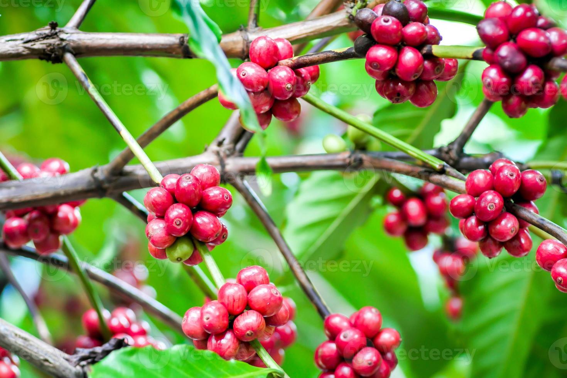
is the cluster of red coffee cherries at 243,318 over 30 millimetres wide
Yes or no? yes
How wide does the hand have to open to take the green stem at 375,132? 4 millimetres
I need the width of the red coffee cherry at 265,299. 13 millimetres
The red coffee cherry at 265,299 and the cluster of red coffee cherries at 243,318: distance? 11 millimetres
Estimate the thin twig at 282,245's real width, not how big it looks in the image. 5 millimetres
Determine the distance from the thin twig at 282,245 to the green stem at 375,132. 81 millimetres
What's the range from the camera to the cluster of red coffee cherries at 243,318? 302 millimetres
